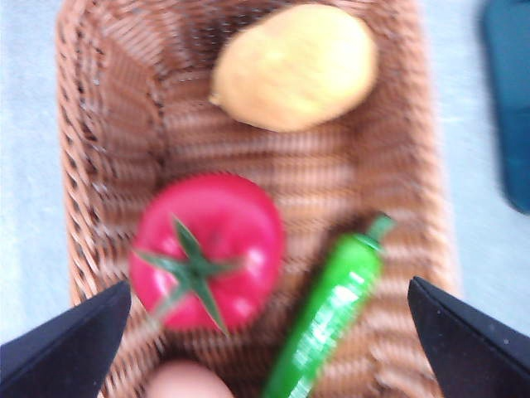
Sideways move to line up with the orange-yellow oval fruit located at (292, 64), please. Estimate: 10 millimeters right.
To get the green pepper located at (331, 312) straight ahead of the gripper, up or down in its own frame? The gripper should go down.
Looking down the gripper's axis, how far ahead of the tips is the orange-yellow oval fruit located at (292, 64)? About 99 millimeters.
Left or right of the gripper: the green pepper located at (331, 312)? Confirmed: right.
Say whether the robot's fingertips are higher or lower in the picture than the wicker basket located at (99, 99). In the picture, the robot's fingertips appear lower than the wicker basket located at (99, 99).
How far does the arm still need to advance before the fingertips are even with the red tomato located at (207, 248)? 52 millimeters or so.
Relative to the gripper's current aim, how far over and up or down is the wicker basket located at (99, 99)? Jog 96 millimeters left and 49 millimeters up.
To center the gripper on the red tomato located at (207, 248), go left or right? Left, judging by the image.
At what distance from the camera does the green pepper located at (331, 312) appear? 217 millimeters or so.
